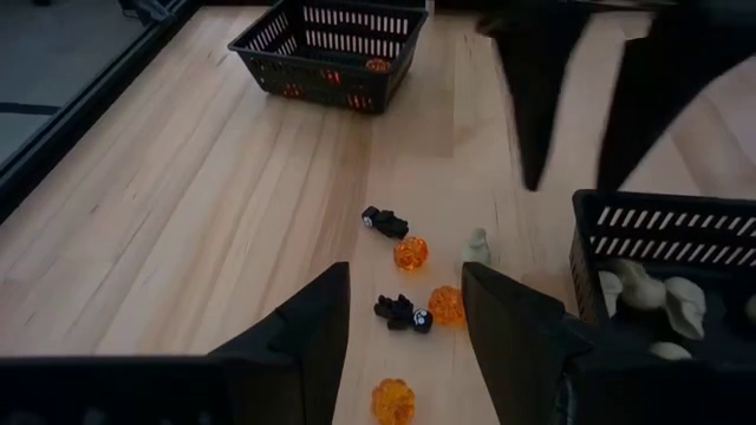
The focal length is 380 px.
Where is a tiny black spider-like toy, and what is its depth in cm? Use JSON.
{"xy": [379, 218], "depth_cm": 26.3}
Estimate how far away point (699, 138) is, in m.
0.32
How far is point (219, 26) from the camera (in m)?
0.48
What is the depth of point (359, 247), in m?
0.26
